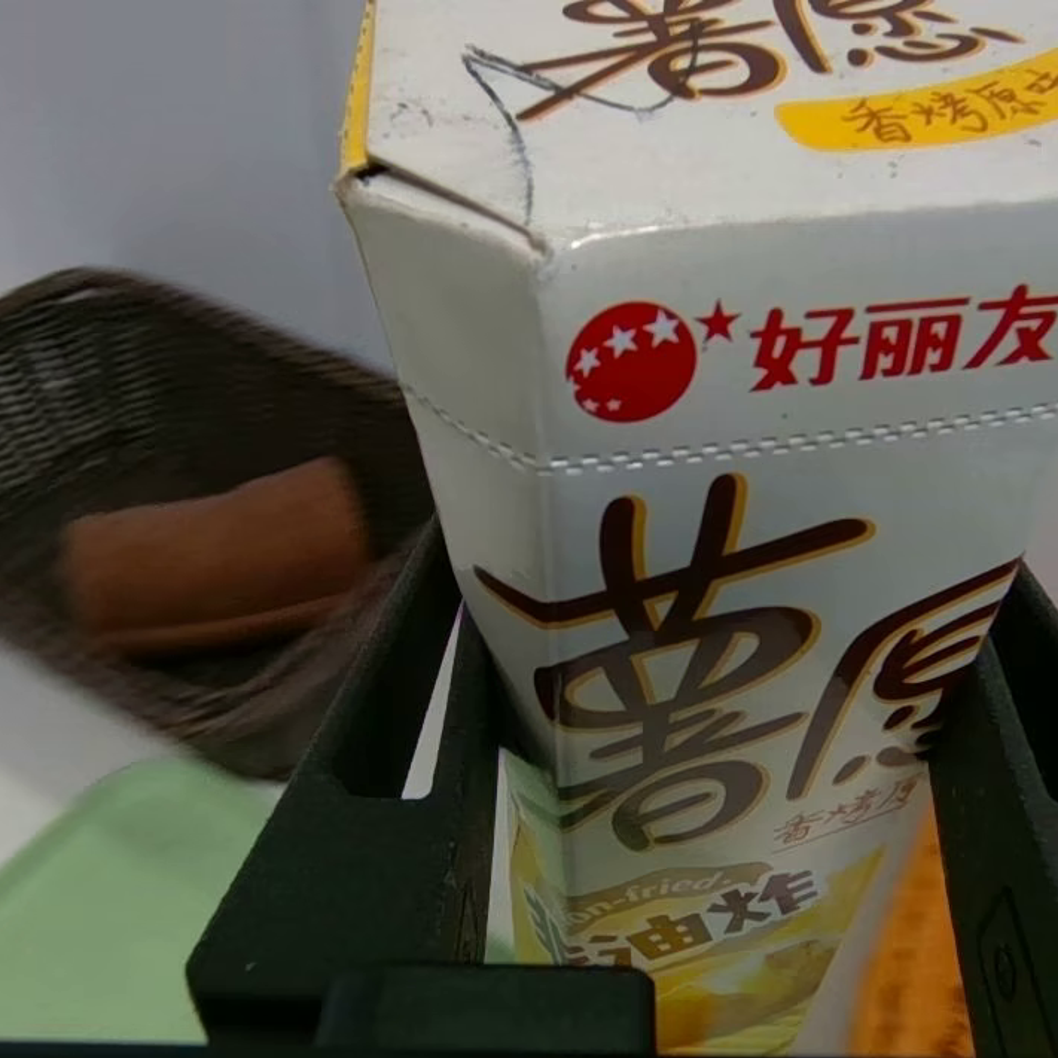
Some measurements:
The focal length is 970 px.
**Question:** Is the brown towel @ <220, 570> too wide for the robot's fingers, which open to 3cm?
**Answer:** Yes

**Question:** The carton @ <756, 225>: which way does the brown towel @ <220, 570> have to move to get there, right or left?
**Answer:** right

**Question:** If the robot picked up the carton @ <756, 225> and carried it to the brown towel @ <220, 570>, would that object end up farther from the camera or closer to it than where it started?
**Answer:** farther

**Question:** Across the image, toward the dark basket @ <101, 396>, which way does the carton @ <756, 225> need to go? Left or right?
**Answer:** left

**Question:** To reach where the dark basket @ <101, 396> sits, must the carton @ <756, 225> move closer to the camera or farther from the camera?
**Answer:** farther

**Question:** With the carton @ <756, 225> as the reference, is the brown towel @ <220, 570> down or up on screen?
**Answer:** down

